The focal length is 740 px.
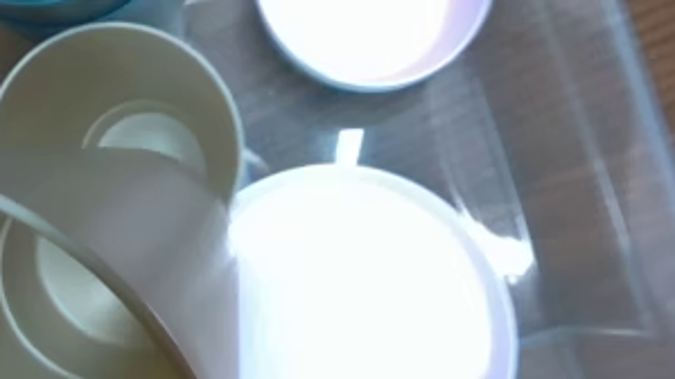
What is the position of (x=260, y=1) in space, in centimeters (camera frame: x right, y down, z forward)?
(-4.0, -9.5, 36.6)

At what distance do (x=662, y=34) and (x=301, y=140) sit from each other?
8.81 inches

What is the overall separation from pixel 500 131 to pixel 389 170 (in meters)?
0.069

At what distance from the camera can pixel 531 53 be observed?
454 mm

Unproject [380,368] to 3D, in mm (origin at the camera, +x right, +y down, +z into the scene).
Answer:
(22, 97, 406)

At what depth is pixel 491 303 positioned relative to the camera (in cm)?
40.7

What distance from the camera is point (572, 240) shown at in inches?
17.60

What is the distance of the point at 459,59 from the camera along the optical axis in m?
0.446

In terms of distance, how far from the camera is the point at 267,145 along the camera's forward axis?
0.430 meters

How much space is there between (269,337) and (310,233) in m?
0.061

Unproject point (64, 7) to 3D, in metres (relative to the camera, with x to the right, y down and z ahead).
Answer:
(-0.092, -0.061, 0.237)

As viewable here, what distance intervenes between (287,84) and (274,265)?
10.8cm

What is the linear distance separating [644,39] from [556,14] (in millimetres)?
133

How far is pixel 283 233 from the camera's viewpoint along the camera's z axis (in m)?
0.398

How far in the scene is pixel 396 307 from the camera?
1.341ft

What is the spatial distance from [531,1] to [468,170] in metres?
0.112

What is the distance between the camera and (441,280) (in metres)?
0.409

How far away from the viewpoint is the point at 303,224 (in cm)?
39.9
